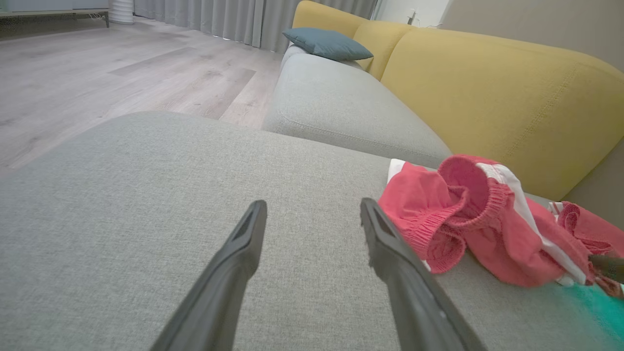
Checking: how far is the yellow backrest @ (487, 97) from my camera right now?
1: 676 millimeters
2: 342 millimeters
1
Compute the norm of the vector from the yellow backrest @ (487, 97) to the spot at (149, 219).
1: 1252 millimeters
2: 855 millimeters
2
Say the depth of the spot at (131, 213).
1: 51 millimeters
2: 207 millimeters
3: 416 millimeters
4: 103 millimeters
2
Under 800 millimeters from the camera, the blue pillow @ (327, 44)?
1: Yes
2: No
2
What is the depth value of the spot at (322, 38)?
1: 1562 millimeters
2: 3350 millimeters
1
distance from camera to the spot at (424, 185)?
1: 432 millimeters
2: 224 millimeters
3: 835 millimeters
2
